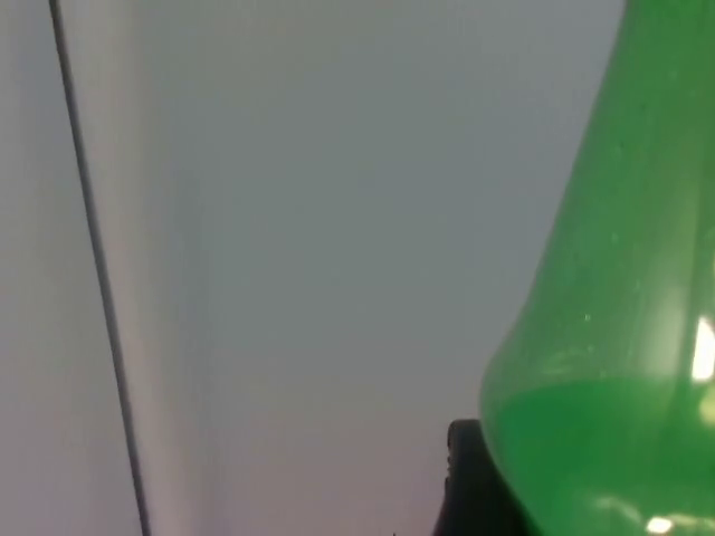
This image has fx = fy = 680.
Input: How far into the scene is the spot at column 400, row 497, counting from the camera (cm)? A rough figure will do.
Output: 31 cm
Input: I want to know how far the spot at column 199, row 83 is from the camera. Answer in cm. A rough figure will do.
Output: 23 cm
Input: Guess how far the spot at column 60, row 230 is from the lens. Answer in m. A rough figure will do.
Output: 0.22 m
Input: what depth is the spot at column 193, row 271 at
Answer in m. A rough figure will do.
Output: 0.24 m
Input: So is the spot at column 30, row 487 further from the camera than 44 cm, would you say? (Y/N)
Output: N
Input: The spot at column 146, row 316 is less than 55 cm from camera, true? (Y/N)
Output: Y
